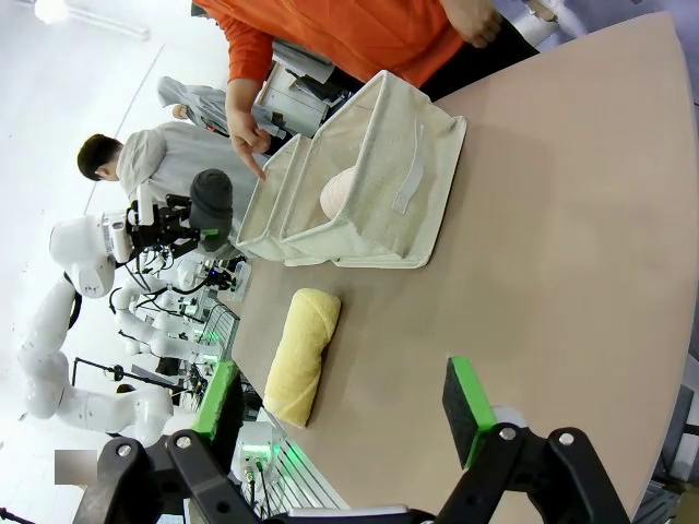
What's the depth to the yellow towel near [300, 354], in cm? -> I'd estimate 59.8cm.
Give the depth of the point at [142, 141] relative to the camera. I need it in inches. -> Approximately 50.7in.
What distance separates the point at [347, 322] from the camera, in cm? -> I'd estimate 60.7cm.
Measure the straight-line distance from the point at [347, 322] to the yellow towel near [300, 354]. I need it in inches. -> I get 3.4in.
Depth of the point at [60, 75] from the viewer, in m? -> Roughly 3.745m.
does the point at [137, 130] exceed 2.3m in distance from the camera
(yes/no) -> Yes
